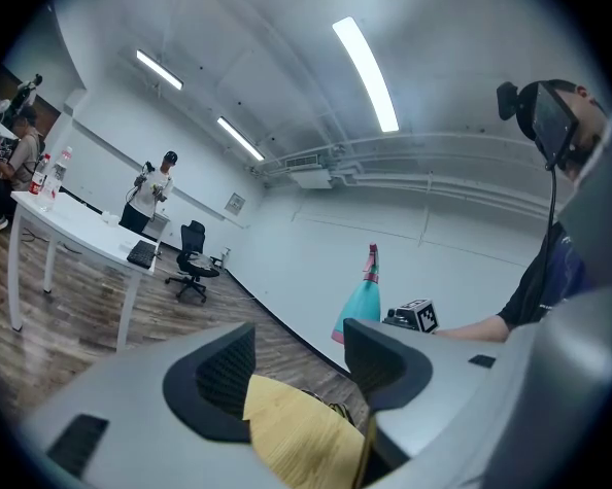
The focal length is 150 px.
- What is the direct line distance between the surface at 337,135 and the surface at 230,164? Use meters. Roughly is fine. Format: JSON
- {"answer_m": 3.5}
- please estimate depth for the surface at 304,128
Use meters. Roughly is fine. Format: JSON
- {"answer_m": 2.9}
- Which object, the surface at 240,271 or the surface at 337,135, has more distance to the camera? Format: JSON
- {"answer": "surface at 240,271"}
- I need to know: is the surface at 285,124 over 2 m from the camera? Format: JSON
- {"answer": true}
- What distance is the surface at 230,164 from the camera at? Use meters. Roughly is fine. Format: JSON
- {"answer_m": 4.4}
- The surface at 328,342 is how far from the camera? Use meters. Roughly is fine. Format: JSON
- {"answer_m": 2.4}
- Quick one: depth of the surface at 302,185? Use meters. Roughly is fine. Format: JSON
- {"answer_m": 3.9}
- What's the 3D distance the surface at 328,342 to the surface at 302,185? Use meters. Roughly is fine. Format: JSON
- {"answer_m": 3.6}
